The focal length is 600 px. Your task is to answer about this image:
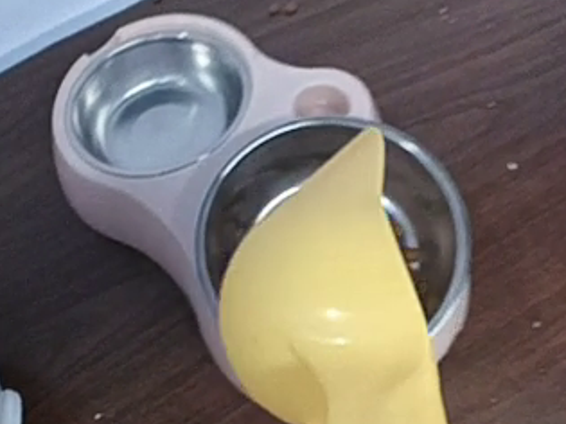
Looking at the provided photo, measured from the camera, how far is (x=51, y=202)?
1.309ft

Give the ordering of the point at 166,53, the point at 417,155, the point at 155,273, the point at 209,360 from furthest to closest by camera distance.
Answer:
the point at 166,53 > the point at 155,273 > the point at 209,360 > the point at 417,155

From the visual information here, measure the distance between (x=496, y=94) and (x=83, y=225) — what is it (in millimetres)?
304

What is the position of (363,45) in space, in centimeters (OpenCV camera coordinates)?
(5.9, -12.7, 44.7)

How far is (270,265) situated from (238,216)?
0.205 metres

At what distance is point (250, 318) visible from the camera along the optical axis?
126mm

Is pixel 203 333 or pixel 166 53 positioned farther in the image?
pixel 166 53

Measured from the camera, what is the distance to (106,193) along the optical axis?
343mm

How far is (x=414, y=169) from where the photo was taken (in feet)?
1.051

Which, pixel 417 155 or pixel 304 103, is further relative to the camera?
pixel 304 103

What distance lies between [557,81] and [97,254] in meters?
0.354

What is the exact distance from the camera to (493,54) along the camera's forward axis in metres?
0.438

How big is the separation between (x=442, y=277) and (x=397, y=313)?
0.656 ft

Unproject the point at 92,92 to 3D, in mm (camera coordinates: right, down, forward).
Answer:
(-127, -78, 384)

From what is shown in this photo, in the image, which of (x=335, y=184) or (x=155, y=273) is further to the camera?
(x=155, y=273)

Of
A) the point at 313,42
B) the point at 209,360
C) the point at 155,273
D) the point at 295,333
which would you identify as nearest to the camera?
the point at 295,333

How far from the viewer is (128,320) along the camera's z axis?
356 mm

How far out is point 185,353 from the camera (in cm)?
34.5

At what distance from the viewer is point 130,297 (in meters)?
0.363

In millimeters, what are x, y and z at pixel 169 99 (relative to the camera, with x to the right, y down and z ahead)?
(-79, -77, 411)

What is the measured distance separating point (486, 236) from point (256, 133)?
0.515 ft

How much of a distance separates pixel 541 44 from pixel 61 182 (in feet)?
1.223

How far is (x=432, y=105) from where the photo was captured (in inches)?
16.41
